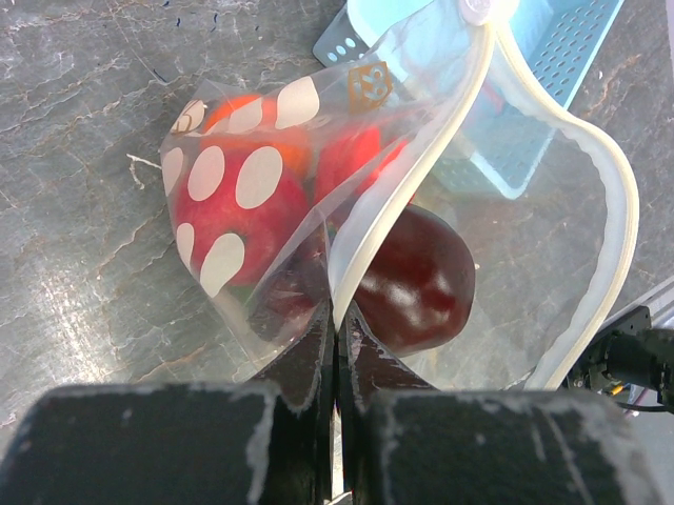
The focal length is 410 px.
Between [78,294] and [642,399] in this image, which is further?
[642,399]

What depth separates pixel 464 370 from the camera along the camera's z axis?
1.453 feet

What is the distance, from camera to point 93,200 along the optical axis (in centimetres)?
27.5

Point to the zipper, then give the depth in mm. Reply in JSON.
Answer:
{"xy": [421, 169], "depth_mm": 115}

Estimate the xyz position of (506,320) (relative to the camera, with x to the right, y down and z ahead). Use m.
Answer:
(0.185, 0.078, 0.468)

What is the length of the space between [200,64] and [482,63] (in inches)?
9.91

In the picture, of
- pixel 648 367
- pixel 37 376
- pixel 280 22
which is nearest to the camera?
pixel 37 376

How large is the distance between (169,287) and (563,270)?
0.453 metres

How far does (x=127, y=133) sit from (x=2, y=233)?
0.099 metres

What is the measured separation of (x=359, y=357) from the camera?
9.1cm

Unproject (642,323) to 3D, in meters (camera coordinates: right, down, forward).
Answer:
(0.430, 0.103, 0.584)

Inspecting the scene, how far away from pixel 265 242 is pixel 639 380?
1.779 feet

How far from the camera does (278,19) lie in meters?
0.328

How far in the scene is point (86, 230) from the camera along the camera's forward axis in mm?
274

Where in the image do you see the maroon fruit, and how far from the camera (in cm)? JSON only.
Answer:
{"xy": [416, 279], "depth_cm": 17.4}

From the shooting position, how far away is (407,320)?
17.6 centimetres

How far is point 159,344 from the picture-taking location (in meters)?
0.299

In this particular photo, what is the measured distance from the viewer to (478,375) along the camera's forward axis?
0.452 m

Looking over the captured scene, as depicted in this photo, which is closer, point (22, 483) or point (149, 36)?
point (22, 483)
